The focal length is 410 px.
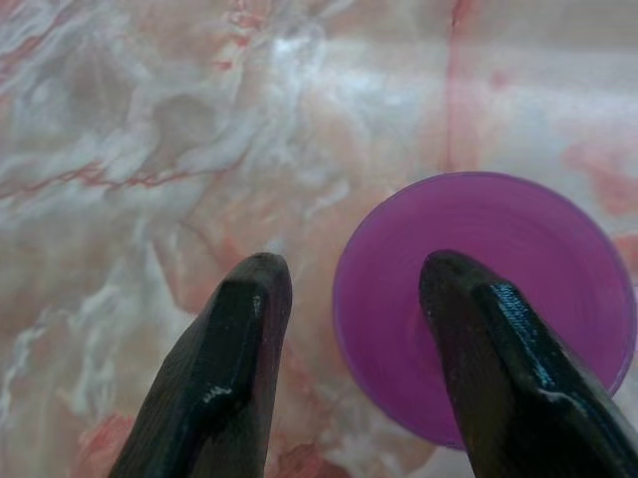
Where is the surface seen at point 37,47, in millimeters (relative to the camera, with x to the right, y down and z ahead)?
(-295, -200, 412)

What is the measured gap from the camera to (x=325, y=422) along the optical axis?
0.603 ft

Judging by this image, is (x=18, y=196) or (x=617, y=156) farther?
(x=18, y=196)

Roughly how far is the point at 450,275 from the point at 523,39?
0.193 meters

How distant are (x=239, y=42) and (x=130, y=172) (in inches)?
5.00

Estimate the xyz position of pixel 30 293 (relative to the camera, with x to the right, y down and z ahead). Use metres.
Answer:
(-0.212, 0.040, 0.289)

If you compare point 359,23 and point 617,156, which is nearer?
point 617,156

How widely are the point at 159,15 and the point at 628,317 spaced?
396mm

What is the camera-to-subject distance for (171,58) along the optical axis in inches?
12.64

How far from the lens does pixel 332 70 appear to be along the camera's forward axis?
0.840ft

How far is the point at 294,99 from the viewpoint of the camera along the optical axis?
0.259 meters

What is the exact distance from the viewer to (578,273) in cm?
11.9

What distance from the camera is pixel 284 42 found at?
0.919 feet

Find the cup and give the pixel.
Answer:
(498, 219)

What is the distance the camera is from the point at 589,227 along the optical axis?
12.4cm

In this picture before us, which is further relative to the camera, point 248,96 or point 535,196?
point 248,96

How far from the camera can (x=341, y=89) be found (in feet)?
0.814

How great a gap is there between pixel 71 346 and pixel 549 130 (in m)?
0.306
